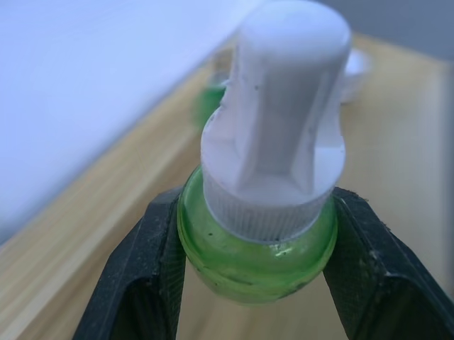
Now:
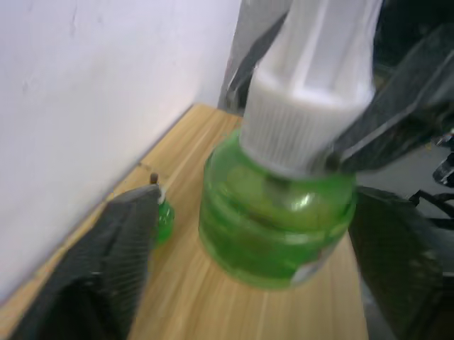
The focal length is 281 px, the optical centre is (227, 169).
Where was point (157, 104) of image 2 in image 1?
out of view
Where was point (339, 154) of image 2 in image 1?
moved
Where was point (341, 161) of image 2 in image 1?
moved
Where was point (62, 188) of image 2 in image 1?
[146, 57]
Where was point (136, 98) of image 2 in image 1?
out of view
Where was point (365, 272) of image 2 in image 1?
on the gripper
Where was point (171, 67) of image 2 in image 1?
out of view
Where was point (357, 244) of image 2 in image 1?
on the gripper
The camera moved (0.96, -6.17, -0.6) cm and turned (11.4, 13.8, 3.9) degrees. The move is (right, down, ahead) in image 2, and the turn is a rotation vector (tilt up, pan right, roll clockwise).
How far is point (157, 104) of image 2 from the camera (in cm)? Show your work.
In image 1: out of view, so can't triangulate
Estimated depth ≈ 38.8 cm
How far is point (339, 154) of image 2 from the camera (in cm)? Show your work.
In image 1: it moved, so can't triangulate
Estimated depth ≈ 6.7 cm
